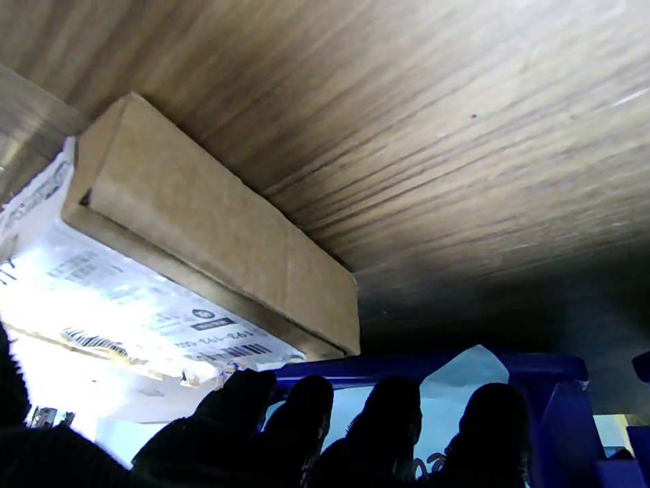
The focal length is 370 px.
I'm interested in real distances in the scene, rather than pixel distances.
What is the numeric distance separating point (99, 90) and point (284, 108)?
0.042 meters

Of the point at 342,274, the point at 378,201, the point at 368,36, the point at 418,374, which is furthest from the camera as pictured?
the point at 418,374

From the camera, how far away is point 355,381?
0.215 meters

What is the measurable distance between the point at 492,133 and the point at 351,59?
0.126ft

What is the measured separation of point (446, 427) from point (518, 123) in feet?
0.527

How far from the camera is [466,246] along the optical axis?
0.131 meters

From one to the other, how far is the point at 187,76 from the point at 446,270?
0.110 meters

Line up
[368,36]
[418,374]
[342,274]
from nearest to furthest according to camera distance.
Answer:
[368,36], [342,274], [418,374]

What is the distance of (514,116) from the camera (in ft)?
0.287

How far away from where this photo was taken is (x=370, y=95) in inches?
3.20

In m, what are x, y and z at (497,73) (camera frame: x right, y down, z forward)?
(0.033, -0.033, 0.079)

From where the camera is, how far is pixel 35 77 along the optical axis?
0.073 metres

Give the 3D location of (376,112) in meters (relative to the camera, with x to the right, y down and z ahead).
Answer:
(0.011, -0.029, 0.085)

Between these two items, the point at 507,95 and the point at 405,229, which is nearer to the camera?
the point at 507,95

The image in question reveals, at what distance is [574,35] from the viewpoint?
7.3cm

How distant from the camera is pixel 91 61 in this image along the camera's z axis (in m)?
0.071

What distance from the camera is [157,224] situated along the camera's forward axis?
7.3 centimetres

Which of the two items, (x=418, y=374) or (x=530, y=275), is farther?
(x=418, y=374)

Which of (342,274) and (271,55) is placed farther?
(342,274)

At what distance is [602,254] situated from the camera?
13.5 centimetres

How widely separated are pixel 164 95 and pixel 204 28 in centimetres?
1.9

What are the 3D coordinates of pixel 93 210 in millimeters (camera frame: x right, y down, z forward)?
(-44, -7, 65)

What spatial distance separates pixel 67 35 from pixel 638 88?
0.370ft
